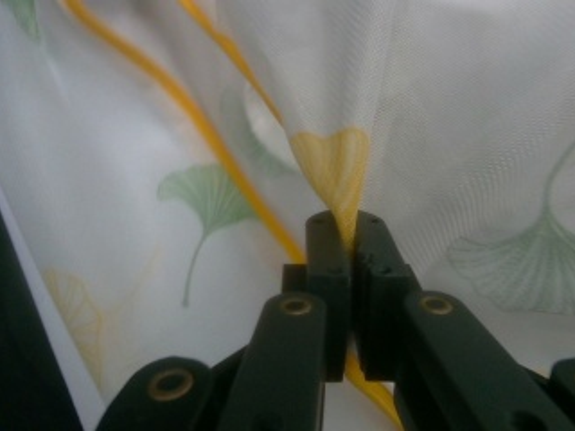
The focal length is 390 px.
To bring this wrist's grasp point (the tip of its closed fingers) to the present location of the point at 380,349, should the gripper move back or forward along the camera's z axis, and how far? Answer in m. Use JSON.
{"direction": "back", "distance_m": 0.031}

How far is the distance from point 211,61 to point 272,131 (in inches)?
1.62

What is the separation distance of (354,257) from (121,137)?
12.1 centimetres

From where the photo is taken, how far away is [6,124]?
174mm

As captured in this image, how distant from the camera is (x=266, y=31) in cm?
13.6

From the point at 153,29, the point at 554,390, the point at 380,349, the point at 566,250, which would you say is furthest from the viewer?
the point at 153,29

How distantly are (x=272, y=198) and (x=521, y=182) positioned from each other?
0.093 m

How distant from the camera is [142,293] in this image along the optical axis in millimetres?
153

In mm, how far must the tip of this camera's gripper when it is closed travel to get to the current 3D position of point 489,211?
66

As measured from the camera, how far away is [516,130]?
5.44 inches

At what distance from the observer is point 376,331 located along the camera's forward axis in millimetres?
80

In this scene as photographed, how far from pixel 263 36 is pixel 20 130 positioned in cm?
11.6

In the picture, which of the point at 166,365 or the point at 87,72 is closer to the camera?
the point at 166,365

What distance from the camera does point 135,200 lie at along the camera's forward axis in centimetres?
16.2

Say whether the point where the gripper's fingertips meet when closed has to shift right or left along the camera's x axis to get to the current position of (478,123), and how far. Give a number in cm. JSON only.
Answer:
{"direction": "right", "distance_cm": 5.8}

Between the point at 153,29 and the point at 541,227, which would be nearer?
the point at 541,227

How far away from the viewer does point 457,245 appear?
0.141 m

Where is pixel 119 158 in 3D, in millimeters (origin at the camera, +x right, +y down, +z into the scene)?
(-70, -24, 165)

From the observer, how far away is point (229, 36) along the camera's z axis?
150 millimetres

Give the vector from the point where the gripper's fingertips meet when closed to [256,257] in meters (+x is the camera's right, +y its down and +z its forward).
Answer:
(-0.026, 0.009, 0.046)

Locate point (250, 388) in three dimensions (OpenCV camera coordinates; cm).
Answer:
(-0.5, 2.4, 5.4)

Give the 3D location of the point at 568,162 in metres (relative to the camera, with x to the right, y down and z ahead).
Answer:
(0.104, -0.020, 0.139)

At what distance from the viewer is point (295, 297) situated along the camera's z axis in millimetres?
74

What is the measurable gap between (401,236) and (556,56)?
0.280 feet

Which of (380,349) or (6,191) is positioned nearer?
(380,349)

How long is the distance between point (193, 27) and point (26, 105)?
0.272 feet

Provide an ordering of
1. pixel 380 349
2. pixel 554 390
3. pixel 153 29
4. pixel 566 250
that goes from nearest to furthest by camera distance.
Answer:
pixel 554 390 → pixel 380 349 → pixel 566 250 → pixel 153 29
